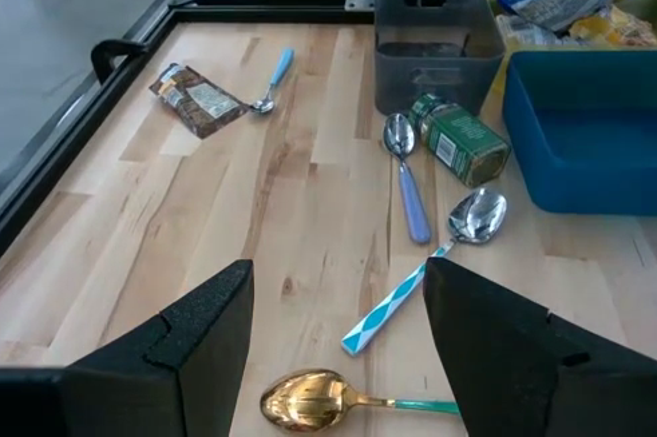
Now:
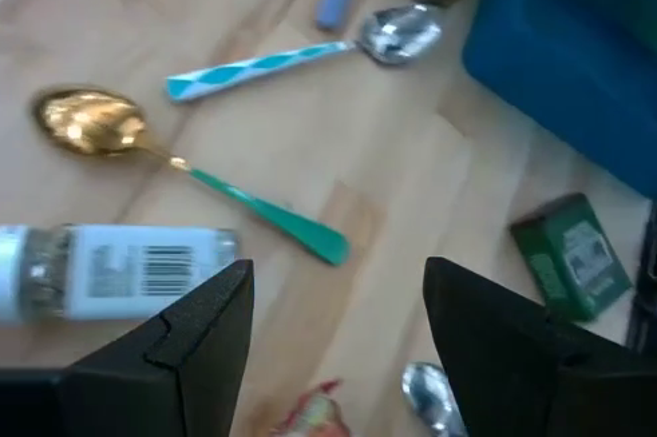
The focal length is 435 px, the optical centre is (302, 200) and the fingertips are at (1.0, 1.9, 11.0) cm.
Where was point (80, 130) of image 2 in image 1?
[296, 410]
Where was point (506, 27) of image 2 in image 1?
[550, 168]
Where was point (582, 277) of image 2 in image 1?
out of view
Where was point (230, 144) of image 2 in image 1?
[411, 367]
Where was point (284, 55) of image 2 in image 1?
[410, 278]
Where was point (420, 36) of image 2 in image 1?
[495, 210]
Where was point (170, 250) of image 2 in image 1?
out of view
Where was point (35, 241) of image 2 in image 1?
out of view
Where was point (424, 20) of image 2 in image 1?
[491, 198]
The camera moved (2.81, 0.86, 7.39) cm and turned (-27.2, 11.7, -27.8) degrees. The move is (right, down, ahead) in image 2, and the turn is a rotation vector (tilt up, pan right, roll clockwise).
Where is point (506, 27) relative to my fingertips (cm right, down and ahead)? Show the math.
Match in image 1: (550, 168)
Lens distortion: small, but there's too little parallax to triangulate reliably
Estimated depth ≈ 29.4 cm
Right of the camera ≈ 14.0 cm
Down from the camera ≈ -11.9 cm
Offset = (right, down, depth) − fingertips = (14.0, -11.9, 29.4) − (1.0, 1.9, 11.0) = (13.0, -13.8, 18.4) cm
If I closed now, would that point be between the fingertips? no
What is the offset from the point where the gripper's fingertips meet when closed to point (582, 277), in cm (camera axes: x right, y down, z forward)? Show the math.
Match in image 1: out of view, so can't triangulate
Estimated depth ≈ 29.9 cm
Right of the camera ≈ 19.5 cm
Down from the camera ≈ 5.3 cm
Offset = (right, down, depth) − fingertips = (19.5, 5.3, 29.9) − (1.0, 1.9, 11.0) = (18.5, 3.4, 18.9) cm
If I closed now, would that point be between the fingertips? no
